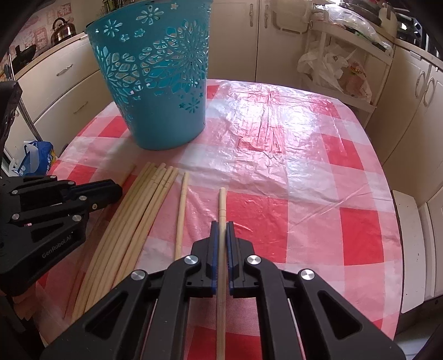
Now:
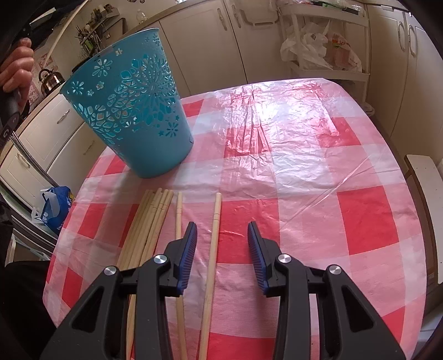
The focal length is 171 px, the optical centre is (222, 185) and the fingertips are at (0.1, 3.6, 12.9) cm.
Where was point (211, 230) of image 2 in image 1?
[218, 221]
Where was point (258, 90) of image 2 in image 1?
[276, 92]
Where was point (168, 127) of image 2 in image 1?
[190, 102]
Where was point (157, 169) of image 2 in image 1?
[163, 142]
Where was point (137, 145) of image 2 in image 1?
[152, 110]
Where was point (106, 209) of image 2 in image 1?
[95, 174]
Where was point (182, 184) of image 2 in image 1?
[189, 165]
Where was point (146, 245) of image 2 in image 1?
[141, 224]
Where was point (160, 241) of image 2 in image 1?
[157, 222]
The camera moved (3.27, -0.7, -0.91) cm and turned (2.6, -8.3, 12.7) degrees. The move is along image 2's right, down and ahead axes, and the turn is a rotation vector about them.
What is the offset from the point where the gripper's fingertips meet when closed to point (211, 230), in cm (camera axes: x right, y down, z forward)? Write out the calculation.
In image 1: (218, 221)
Lens distortion: small
Corrected for the turn = (218, 221) rotated by (-2.6, 8.3, -12.7) degrees = (252, 227)
Disparity in x = 252 − 211 = 41 px
Pixels from centre = 252 − 222 = 30 px
Depth = (focal length × move right − pixels from centre × move ahead) ÷ disparity = (171 × 3.27 − 30 × (-0.91)) ÷ 41 = (559.17 − (-27.3)) ÷ 41 = 586.47 ÷ 41 = 14.3 cm
Right of the camera ≈ -1.0 cm
Down from the camera ≈ 3.9 cm
From the fingertips = (right, down, depth) − fingertips = (-1.0, 3.9, 14.3) − (0.1, 3.6, 12.9) = (-1.1, 0.3, 1.4) cm
Would the fingertips close on that exact spot? maybe
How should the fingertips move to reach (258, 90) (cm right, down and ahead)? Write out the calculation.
In image 1: (276, 92)
Lens distortion: significant, but it mostly cancels in the depth
Corrected for the turn = (276, 92) rotated by (-2.6, 8.3, -12.7) degrees = (281, 85)
Disparity in x = 281 − 258 = 23 px
Pixels from centre = 281 − 222 = 59 px
Depth = (focal length × move right − pixels from centre × move ahead) ÷ disparity = (171 × 3.27 − 59 × (-0.91)) ÷ 23 = (559.17 − (-53.69)) ÷ 23 = 612.86 ÷ 23 = 26.6 cm
Right of the camera ≈ 6.4 cm
Down from the camera ≈ -17.0 cm
From the fingertips = (right, down, depth) − fingertips = (6.4, -17.0, 26.6) − (0.1, 3.6, 12.9) = (6.3, -20.6, 13.7) cm
Would the fingertips close on that exact spot? no
